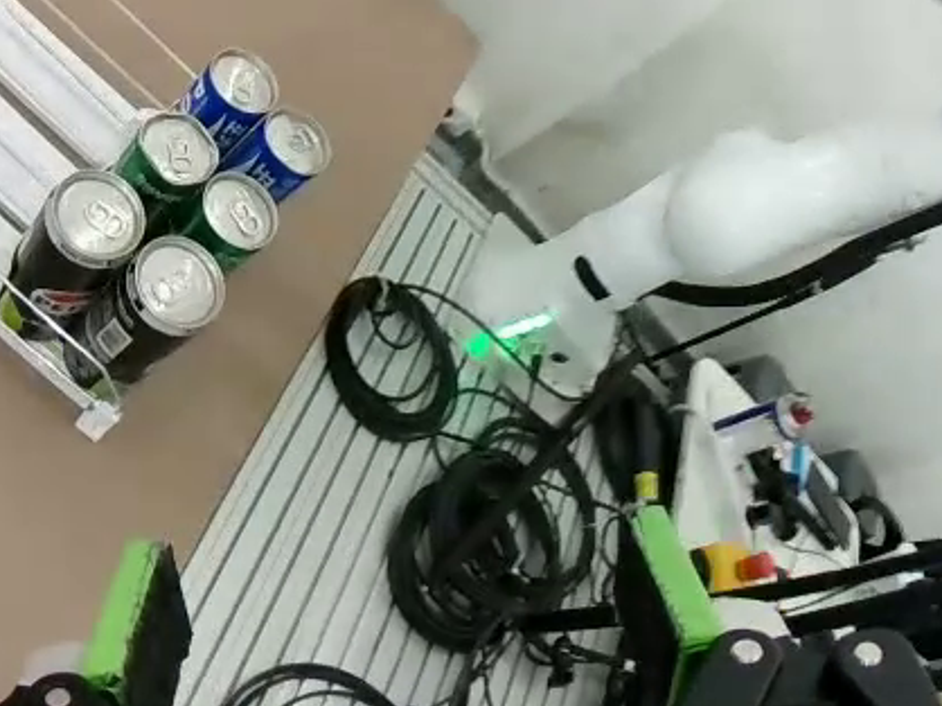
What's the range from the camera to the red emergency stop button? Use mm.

956 millimetres

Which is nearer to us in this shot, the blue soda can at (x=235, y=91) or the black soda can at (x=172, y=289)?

the black soda can

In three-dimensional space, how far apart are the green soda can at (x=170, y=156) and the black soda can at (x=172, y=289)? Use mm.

87 millimetres

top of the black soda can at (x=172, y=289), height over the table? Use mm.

150 millimetres

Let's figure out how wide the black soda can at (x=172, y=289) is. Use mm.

49 millimetres

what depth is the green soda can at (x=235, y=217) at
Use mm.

480 millimetres

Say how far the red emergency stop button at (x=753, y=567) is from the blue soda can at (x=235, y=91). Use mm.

863 millimetres

